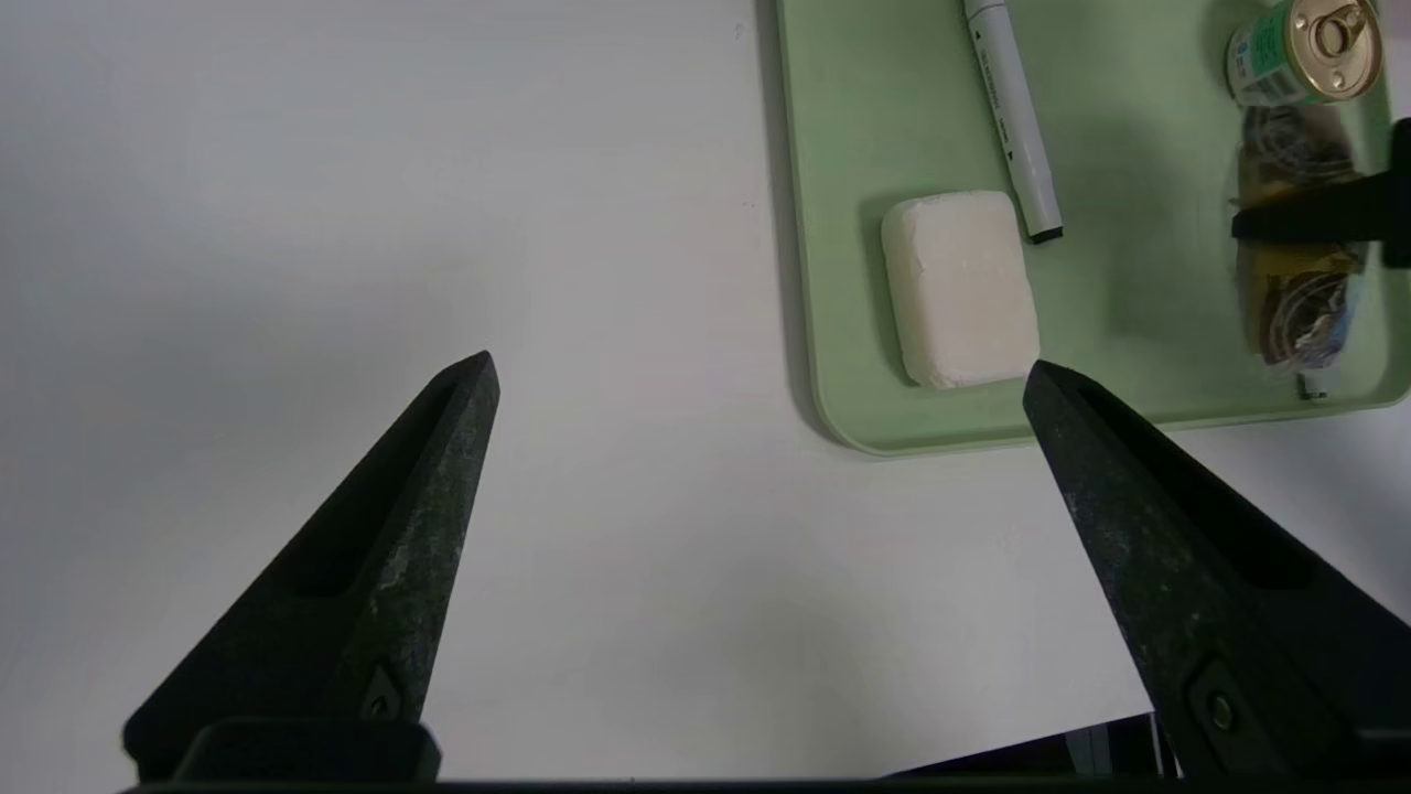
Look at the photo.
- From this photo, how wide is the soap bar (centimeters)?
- 6.1 centimetres
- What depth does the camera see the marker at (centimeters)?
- 34.0 centimetres
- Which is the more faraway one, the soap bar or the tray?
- The tray
